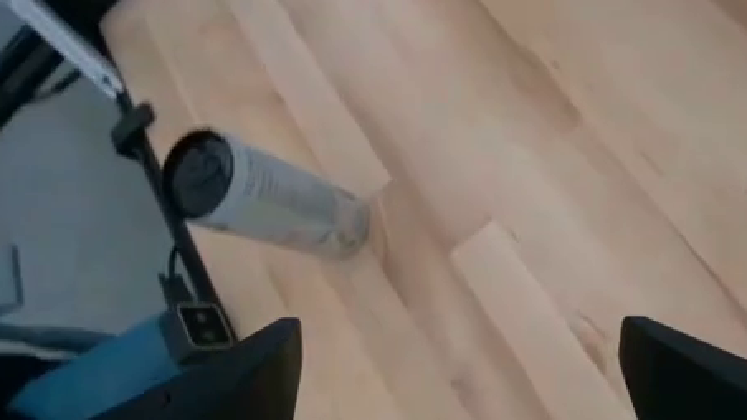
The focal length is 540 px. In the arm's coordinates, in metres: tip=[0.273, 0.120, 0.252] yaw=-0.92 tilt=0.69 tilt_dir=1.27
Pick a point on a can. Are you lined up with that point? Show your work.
Can: at (265, 194)
Spot straight below the gripper: (612, 343)
Gap right in the picture ≈ -0.177 m
Gap up in the picture ≈ 0.087 m
Picture right, in the arm's axes = (cos(yaw), sin(yaw)) = (cos(-0.92), sin(-0.92)) = (0.606, -0.796)
Picture up, in the arm's axes = (-sin(yaw), cos(yaw)) = (0.796, 0.606)
Move = gap right · picture right + gap up · picture up = -0.177 · (0.606, -0.796) + 0.087 · (0.796, 0.606) = (-0.038, 0.194) m
Goal = tip + move = (0.273, 0.120) + (-0.038, 0.194) = (0.235, 0.314) m
Length of the move = √((-0.038)² + 0.194²) = 0.198 m
Lined up (within 0.02 m)? 0.198 ≥ 0.02, so no
